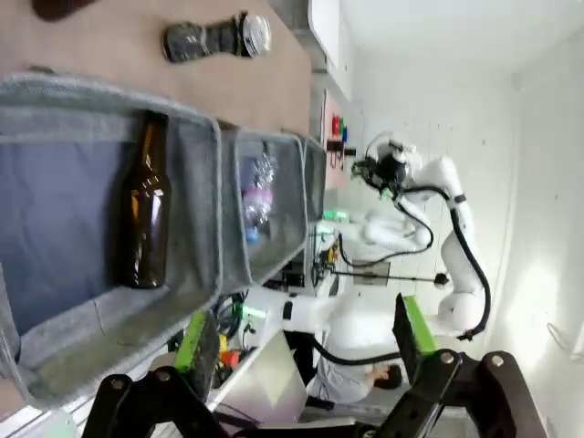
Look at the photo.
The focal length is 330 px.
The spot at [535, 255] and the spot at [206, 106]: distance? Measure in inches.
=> ~123.2in
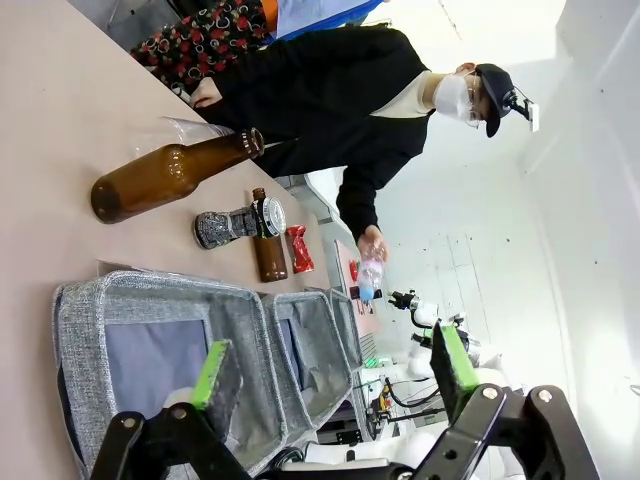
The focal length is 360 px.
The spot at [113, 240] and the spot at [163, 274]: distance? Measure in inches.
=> ~3.6in
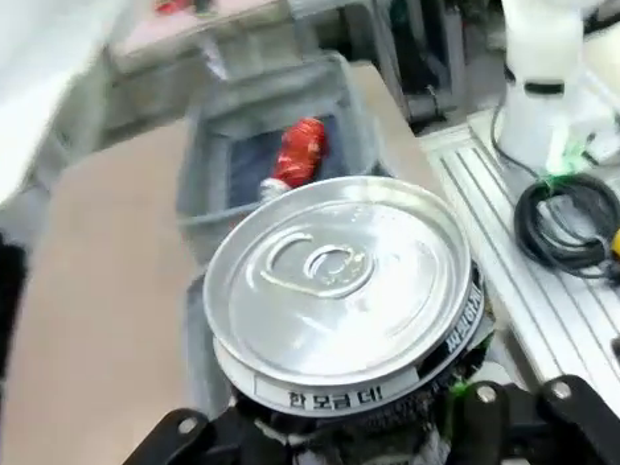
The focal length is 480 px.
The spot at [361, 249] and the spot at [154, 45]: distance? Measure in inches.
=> ~61.1in
